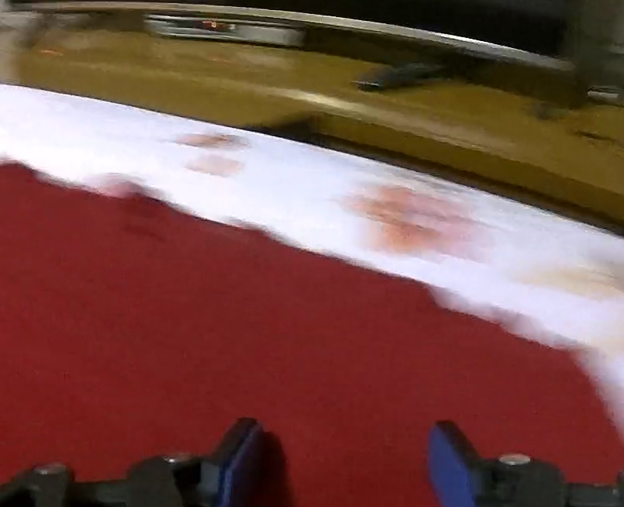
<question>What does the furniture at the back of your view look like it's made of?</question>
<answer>It looks like it's made of wood.</answer>
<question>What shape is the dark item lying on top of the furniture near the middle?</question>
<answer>It is long and thin.</answer>
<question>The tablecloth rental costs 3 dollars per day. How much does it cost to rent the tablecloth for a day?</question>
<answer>3 dollars</answer>
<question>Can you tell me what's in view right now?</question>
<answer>I see a red surface with a patterned white border in front of my gripper's two fingers, with a wooden piece of furniture holding some dark items and a silvery device behind it.</answer>
<question>How much distance separates the camera from pixel (337, 46)? A rough figure will do.</question>
<answer>About 79 cm.</answer>
